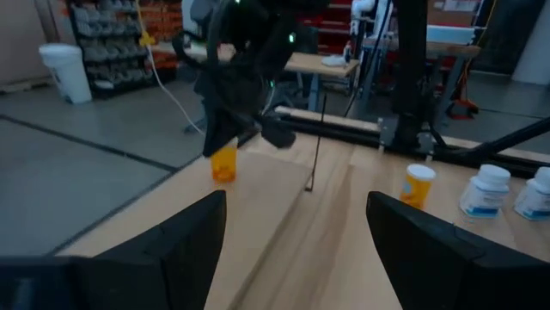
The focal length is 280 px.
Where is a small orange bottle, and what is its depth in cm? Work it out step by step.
Position in the image: (224, 164)
Edge pixels: (210, 159), (235, 160)
Size in pixels = √((235 - 210)² + (160 - 159)²) = 25 px
Actual size ≈ 3.8 cm
Distance = focal length · actual size / size in pixels = 280 · 3.8 / 25 = 42.6 cm
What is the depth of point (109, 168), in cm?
210.3
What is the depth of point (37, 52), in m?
3.619
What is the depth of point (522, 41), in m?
4.197
